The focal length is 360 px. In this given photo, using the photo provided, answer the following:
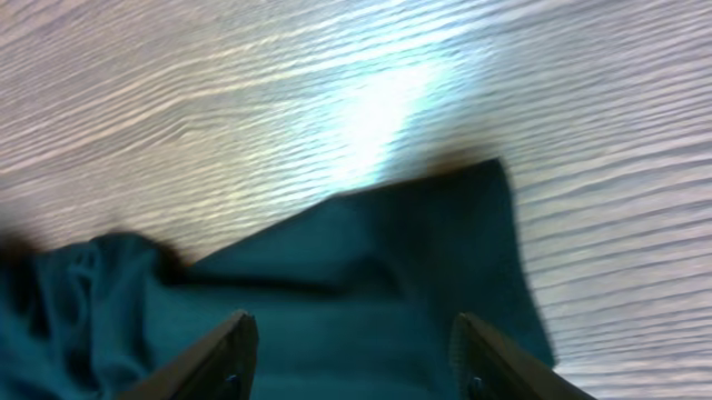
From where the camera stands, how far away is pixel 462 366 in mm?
86

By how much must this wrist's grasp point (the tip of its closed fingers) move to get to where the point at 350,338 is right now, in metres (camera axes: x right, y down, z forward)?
(-0.001, 0.059, 0.147)

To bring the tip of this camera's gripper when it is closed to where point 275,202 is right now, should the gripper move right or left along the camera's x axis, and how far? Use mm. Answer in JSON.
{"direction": "left", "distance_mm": 51}

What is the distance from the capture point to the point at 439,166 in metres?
0.213

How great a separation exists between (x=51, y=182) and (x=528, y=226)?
1.113 feet

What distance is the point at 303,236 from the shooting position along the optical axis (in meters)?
0.236

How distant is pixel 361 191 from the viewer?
22.5cm

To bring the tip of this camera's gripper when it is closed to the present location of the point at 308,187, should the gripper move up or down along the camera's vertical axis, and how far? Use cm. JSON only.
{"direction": "up", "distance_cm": 4.2}

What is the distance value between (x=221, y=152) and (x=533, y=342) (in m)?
0.229

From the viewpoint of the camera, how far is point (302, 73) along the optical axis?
8.59 inches

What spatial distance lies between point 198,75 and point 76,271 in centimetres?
16.9

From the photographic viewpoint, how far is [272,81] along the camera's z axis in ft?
0.731

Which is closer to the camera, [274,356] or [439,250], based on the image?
[439,250]

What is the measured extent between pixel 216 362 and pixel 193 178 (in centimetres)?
20.2

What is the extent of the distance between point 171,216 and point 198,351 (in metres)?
0.213

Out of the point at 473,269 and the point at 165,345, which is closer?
the point at 473,269

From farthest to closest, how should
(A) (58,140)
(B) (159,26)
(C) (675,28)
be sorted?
(A) (58,140) → (B) (159,26) → (C) (675,28)

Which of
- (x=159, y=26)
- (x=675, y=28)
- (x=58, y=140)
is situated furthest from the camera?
(x=58, y=140)

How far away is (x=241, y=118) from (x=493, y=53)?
6.08 inches

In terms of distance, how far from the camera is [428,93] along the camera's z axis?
0.206 m

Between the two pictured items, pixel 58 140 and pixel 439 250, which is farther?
pixel 58 140

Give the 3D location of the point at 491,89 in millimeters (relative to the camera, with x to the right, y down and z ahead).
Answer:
(77, -61, 199)

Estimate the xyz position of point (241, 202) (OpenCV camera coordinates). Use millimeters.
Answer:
(-75, 3, 244)

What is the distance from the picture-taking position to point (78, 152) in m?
0.262

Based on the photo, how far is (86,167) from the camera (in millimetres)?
263

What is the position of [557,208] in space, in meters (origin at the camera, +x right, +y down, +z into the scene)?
(0.117, 0.006, 0.204)

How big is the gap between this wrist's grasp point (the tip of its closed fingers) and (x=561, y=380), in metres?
0.050
